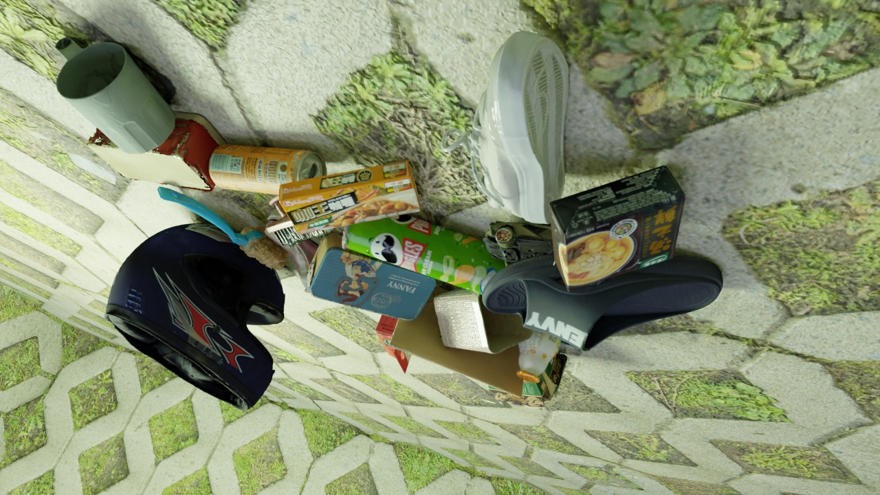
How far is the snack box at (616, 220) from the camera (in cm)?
61.4
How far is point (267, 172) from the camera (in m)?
0.757
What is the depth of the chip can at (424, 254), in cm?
81.5
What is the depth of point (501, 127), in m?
0.503
